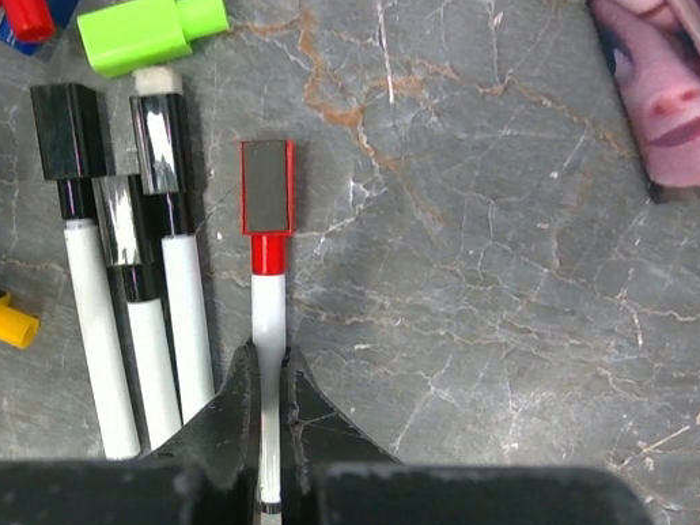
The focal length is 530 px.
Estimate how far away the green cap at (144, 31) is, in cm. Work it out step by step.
True size ~ 3.4 cm
Opposite edges: (86, 49), (224, 7)
Size in pixels = sqrt((224 - 86)**2 + (49 - 7)**2) = 144 px
Distance from the camera = focal length * true size / size in pixels = 530 * 3.4 / 144 = 12.5 cm
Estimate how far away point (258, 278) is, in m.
0.14
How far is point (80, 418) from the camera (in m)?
0.16
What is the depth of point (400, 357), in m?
0.15
